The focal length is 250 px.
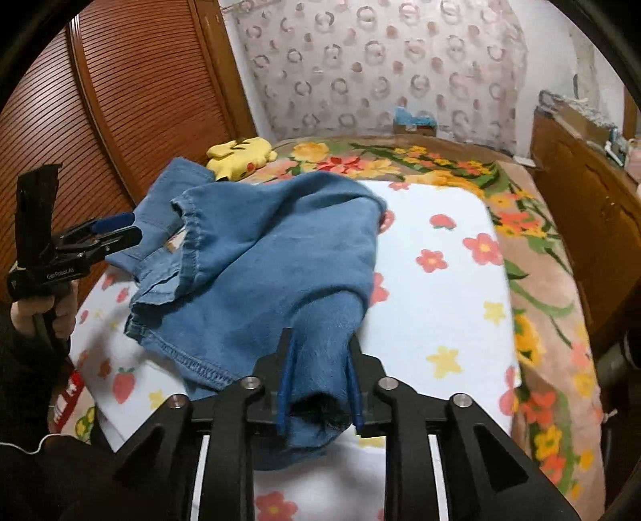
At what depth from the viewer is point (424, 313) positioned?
19.9cm

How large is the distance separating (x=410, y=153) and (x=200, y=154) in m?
1.020

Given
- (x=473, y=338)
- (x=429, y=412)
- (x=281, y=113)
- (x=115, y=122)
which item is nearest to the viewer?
(x=429, y=412)

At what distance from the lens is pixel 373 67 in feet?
4.544

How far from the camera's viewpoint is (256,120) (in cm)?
203.3

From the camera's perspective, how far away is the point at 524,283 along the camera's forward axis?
49.2cm

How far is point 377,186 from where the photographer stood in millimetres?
323

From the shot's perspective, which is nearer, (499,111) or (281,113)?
(499,111)

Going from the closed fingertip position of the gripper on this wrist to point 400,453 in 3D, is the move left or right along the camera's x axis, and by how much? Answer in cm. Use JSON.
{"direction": "right", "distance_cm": 2.2}

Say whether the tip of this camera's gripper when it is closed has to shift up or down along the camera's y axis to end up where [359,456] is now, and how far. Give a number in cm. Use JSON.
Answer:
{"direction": "down", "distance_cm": 9.4}

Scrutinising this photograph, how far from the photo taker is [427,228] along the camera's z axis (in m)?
0.258

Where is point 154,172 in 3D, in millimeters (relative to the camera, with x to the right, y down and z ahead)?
(-610, -372, 801)

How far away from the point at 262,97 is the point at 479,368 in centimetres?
238.1

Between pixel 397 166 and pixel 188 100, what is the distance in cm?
99.6

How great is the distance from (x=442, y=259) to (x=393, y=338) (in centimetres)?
9.8

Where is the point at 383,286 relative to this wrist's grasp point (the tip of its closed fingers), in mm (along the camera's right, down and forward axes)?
(63, -20, 95)

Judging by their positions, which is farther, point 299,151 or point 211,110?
point 299,151

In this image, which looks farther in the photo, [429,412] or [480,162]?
[480,162]

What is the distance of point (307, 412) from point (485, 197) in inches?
39.98

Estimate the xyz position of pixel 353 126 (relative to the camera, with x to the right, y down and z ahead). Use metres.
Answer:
(0.323, -1.122, 1.785)

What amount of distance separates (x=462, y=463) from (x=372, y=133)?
2.092 metres

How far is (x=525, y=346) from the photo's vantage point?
1.257 feet

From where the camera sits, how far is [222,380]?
15.0cm

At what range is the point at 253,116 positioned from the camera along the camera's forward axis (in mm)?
2002

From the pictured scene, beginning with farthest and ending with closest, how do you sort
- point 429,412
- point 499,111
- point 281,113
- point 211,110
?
point 281,113 > point 499,111 > point 211,110 > point 429,412

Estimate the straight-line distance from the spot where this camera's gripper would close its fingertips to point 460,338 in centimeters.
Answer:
12.9

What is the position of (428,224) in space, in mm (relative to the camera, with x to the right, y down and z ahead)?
(130, -49, 262)
